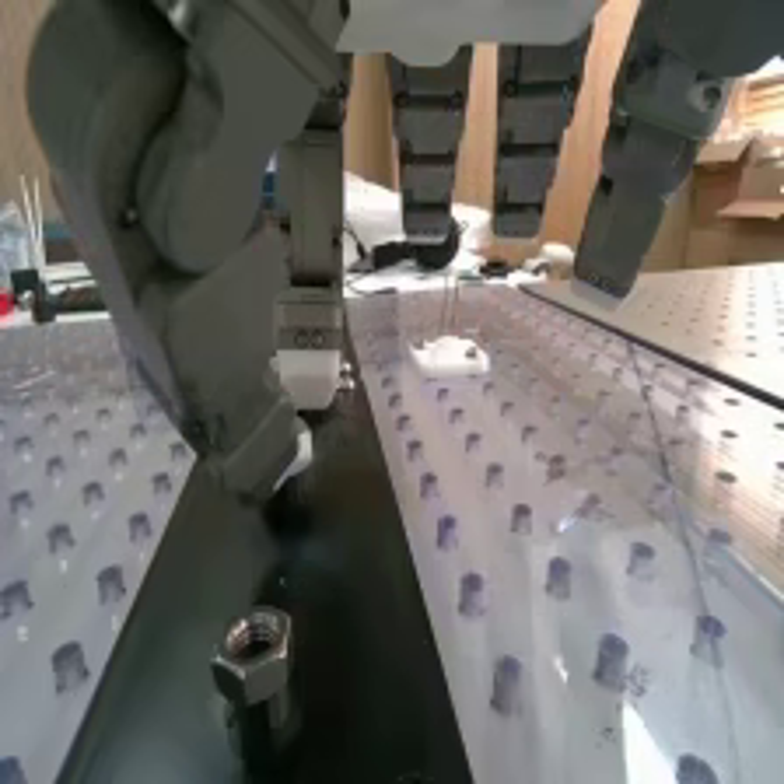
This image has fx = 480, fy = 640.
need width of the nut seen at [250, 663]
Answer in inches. 0.5
